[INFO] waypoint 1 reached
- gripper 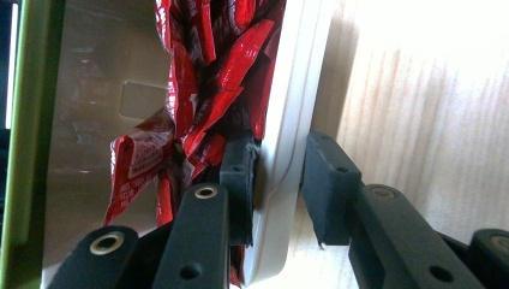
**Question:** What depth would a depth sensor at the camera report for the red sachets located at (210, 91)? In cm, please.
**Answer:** 9.6 cm

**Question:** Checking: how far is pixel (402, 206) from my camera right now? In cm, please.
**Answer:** 6.7 cm

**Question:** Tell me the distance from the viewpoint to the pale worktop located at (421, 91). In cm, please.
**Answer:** 11.1 cm

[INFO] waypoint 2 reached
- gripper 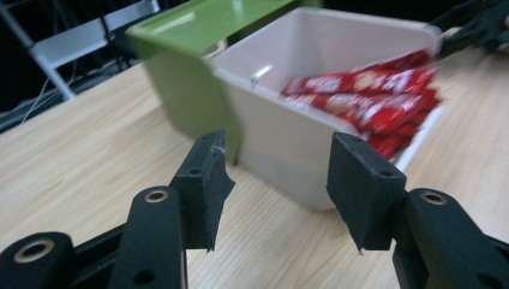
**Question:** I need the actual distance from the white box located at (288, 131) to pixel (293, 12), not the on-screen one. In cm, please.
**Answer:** 14.7 cm

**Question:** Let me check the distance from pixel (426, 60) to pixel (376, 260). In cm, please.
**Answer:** 15.9 cm

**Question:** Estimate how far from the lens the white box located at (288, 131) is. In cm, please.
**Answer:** 17.4 cm

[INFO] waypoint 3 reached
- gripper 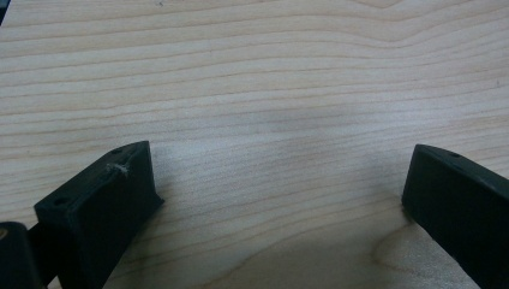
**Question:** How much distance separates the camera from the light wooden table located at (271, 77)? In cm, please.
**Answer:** 12.3 cm

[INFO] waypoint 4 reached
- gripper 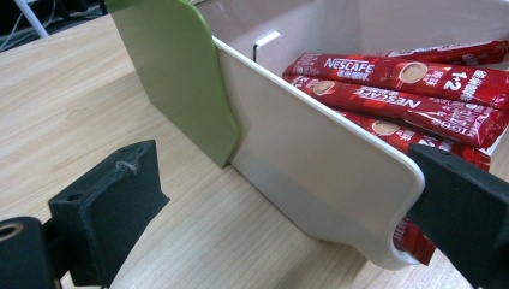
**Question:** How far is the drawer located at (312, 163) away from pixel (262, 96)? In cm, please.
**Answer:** 3.3 cm

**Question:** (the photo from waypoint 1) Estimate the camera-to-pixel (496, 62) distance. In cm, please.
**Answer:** 9.3 cm

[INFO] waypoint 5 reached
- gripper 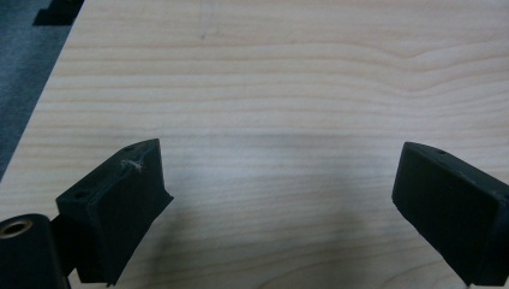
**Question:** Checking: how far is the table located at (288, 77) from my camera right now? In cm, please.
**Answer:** 14.6 cm

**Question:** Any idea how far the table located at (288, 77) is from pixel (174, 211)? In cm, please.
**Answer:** 9.2 cm

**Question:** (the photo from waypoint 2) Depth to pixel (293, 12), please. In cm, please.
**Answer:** 25.6 cm

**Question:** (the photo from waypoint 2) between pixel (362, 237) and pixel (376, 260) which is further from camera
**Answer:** pixel (376, 260)

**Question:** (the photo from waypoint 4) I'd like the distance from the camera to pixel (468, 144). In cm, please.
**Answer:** 11.6 cm

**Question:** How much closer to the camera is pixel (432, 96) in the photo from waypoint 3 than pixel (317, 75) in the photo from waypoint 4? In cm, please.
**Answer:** 7.9 cm

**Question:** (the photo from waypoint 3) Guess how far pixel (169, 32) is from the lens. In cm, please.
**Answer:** 13.5 cm

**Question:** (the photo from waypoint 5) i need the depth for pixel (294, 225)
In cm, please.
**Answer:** 10.9 cm

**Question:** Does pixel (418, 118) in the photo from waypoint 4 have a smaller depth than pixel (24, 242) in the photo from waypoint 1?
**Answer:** no

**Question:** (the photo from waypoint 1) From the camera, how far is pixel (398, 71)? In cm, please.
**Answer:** 11.9 cm

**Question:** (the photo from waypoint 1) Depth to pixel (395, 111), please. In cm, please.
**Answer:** 11.9 cm

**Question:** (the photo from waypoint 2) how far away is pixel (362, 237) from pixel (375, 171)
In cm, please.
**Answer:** 2.2 cm

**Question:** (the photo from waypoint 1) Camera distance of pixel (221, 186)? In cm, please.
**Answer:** 7.6 cm

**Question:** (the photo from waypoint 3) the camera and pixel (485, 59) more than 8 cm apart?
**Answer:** yes

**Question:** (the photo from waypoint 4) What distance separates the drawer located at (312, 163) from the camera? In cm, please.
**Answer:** 10.3 cm

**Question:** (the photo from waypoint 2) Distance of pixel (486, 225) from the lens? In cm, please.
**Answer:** 19.9 cm

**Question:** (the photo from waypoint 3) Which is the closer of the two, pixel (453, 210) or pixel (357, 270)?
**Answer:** pixel (453, 210)

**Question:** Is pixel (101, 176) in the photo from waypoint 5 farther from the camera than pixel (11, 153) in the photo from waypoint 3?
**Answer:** no

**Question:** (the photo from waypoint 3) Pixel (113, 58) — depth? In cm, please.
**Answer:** 12.8 cm

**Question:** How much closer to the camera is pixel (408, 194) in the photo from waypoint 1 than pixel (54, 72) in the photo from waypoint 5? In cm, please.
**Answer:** 3.3 cm

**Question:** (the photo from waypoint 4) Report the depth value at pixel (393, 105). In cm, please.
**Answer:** 14.5 cm

